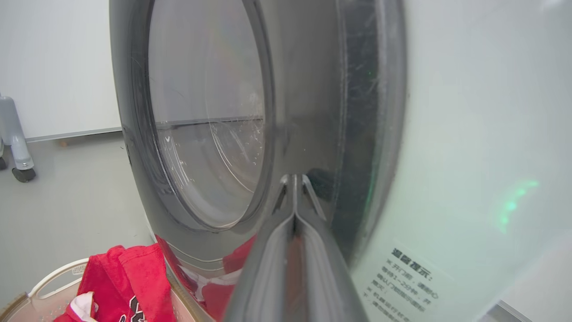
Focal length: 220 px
more remote of the spot at pixel <95, 299> and the spot at pixel <49, 33> - The spot at pixel <49, 33>
nearer the camera, the spot at pixel <127, 300> or the spot at pixel <69, 154> - The spot at pixel <127, 300>
measured distance the spot at pixel <95, 299> to the spot at pixel <49, 33> - 93.7 centimeters
the spot at pixel <105, 224> camera depth - 63.3 centimeters
